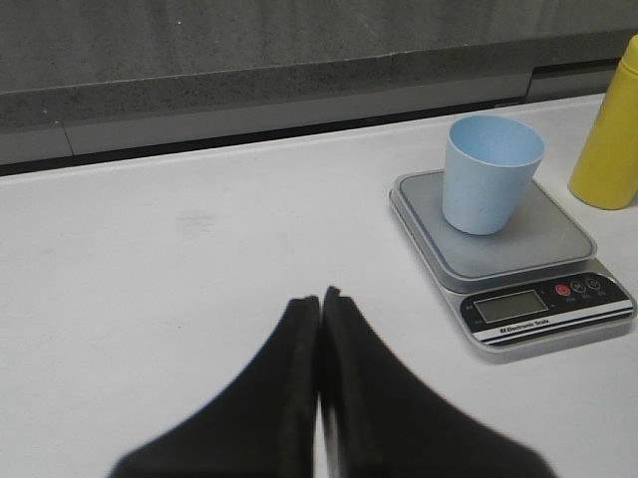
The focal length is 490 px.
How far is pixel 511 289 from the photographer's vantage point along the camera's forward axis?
40.5 centimetres

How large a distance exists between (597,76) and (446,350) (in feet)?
1.753

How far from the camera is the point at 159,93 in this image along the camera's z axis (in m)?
0.526

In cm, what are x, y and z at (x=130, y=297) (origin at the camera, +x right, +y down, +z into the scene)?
(-16.1, 6.8, 41.8)

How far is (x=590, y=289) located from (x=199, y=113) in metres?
0.438

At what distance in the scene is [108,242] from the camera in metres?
0.467

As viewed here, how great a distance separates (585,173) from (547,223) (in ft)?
0.354

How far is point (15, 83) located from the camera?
1.646 feet

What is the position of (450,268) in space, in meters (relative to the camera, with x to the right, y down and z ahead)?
(0.107, 0.042, 0.404)

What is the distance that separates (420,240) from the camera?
44.2 cm

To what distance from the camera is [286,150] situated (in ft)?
1.940

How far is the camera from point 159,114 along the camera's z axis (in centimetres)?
55.2

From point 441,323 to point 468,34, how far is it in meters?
0.395

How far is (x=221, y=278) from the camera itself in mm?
435

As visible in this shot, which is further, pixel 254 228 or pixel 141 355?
pixel 254 228

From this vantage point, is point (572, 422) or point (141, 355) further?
point (141, 355)

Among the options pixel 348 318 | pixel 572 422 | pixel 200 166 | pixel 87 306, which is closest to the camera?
pixel 348 318

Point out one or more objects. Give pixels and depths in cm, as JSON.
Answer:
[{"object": "scale", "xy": [542, 264], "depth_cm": 40.8}]
